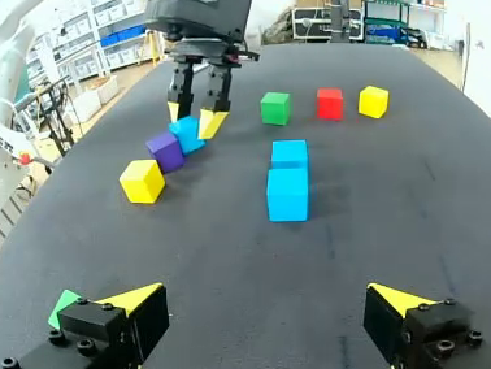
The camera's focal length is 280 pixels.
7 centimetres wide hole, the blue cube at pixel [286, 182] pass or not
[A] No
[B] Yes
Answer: [B]
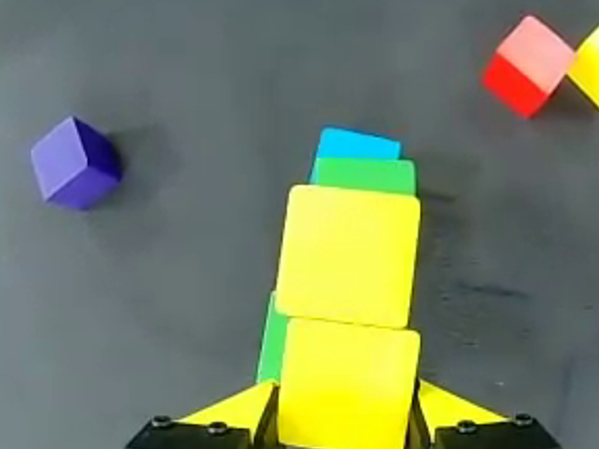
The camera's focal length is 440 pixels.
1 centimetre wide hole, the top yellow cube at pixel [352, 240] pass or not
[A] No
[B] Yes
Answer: [A]
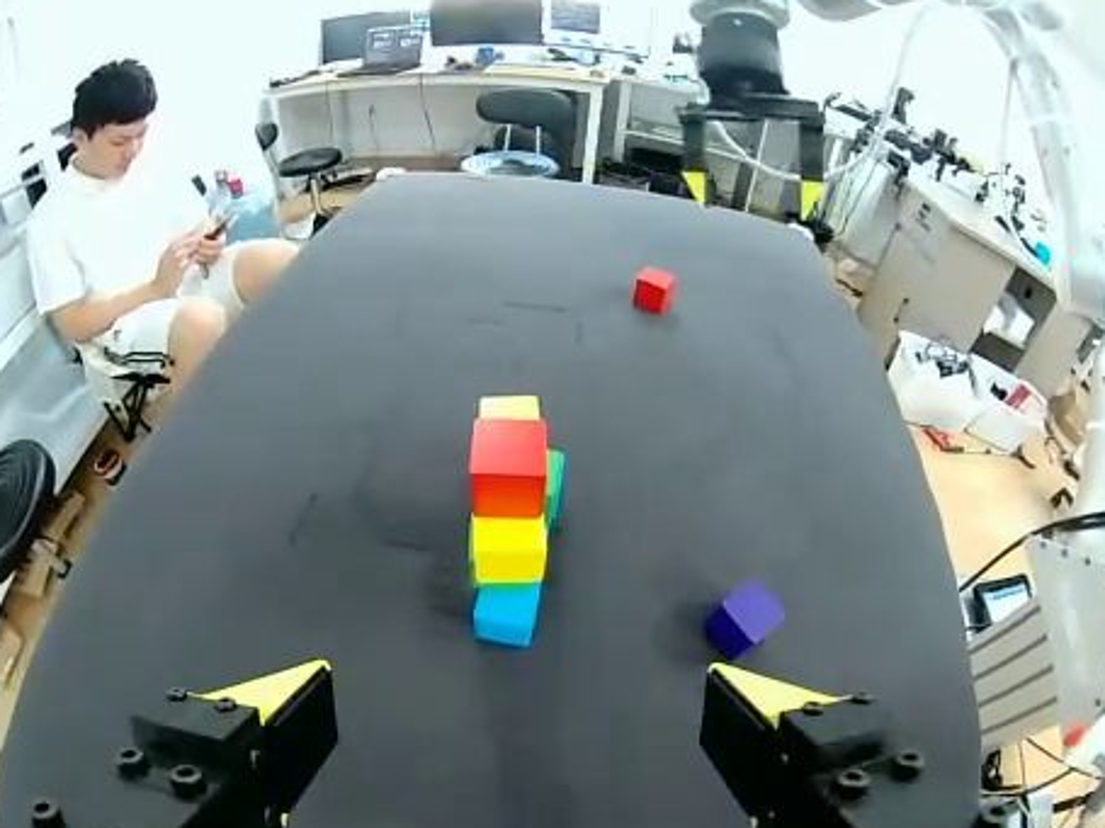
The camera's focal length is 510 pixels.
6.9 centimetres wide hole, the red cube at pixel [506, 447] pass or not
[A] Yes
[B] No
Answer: [A]
